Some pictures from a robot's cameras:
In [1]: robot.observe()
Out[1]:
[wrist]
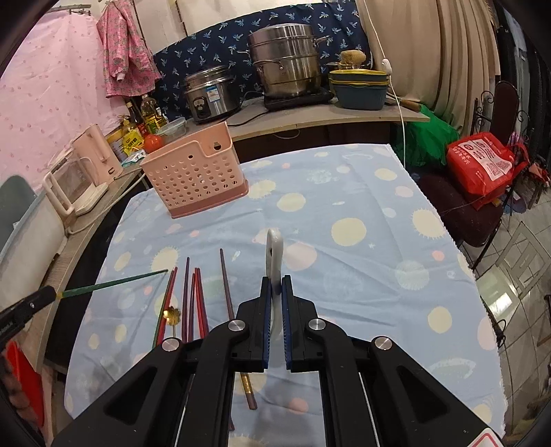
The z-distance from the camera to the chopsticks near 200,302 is 27 centimetres.
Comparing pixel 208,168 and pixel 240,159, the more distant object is pixel 240,159.
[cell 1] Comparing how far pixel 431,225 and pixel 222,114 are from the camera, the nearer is pixel 431,225.
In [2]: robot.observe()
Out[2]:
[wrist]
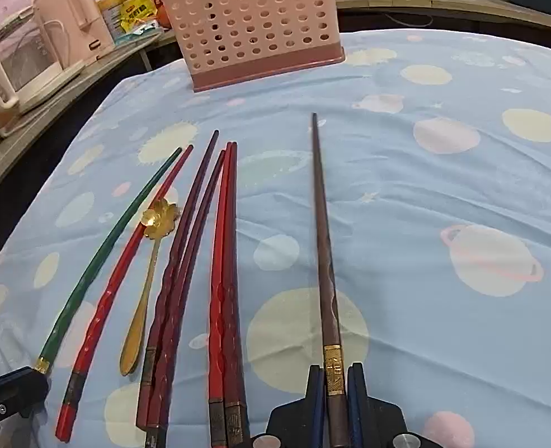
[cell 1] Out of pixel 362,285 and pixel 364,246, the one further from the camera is pixel 364,246.
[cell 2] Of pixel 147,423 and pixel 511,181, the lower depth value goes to pixel 147,423.
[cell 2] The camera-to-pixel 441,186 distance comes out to 18 centimetres.
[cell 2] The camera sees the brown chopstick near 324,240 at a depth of 17 centimetres.
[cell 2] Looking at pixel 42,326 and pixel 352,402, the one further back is pixel 42,326.
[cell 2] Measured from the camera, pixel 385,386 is 12 centimetres away.
